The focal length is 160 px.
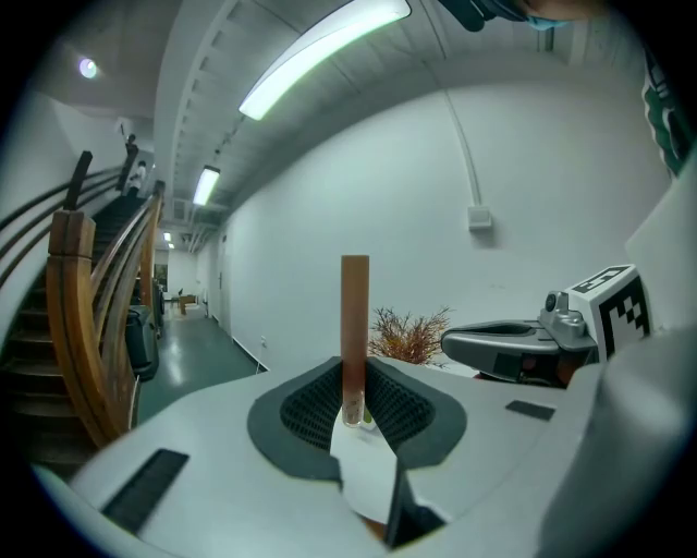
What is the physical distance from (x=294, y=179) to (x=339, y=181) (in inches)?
23.17

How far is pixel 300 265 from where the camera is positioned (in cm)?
119.4

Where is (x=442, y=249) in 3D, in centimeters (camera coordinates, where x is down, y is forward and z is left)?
(-11.8, 63.6, -38.3)

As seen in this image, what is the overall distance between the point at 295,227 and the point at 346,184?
539 mm

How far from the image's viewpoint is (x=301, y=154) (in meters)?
1.279

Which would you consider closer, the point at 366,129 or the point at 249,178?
the point at 366,129

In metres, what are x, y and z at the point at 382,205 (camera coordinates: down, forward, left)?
(-0.371, 0.804, -0.162)

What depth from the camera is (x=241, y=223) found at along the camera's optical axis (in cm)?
209.7

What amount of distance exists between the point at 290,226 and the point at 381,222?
834 millimetres

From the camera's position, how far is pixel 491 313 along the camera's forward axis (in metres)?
0.516

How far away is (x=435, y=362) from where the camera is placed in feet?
2.036

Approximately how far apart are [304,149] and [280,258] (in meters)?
1.025

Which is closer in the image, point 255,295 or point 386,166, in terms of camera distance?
point 386,166

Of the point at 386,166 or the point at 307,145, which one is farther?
the point at 307,145

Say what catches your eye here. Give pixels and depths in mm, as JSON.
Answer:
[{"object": "slim pinkish-brown makeup tube", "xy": [356, 317], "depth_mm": 97}]

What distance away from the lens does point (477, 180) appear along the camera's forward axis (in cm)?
53.7

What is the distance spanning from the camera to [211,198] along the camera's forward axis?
2.332 metres

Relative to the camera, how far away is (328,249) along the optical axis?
3.355 ft
